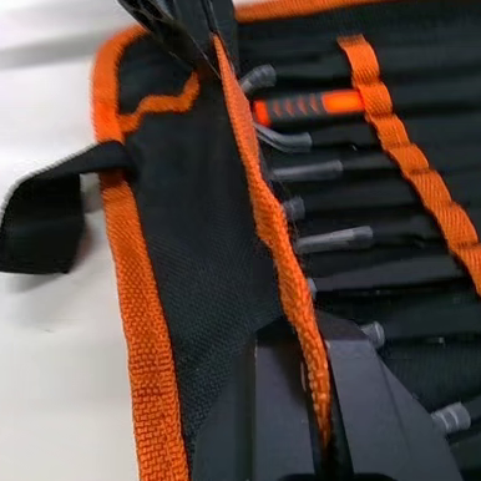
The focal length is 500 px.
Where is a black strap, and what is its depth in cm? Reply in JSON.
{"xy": [42, 224], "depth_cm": 14.2}
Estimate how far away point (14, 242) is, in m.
0.138
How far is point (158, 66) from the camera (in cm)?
18.2
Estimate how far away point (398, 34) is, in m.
0.193
